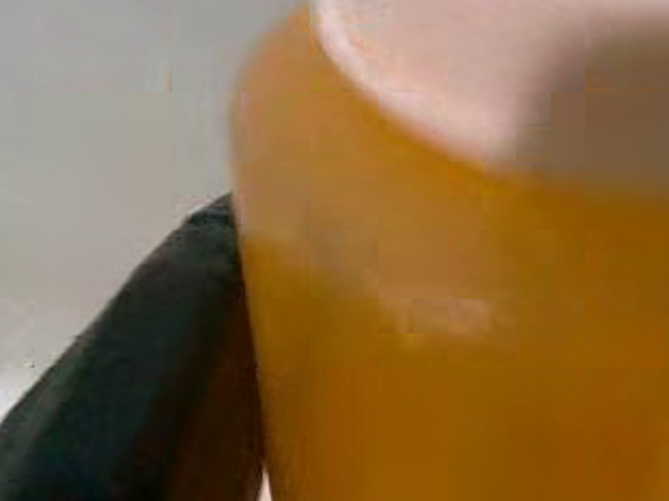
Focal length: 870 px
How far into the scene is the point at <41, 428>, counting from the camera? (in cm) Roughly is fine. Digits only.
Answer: 6
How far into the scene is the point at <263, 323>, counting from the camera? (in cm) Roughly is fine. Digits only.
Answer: 7
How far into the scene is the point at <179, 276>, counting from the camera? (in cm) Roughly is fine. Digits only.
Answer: 7
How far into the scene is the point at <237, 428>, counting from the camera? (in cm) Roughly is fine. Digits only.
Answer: 7
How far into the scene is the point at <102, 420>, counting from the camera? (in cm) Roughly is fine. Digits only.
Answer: 6
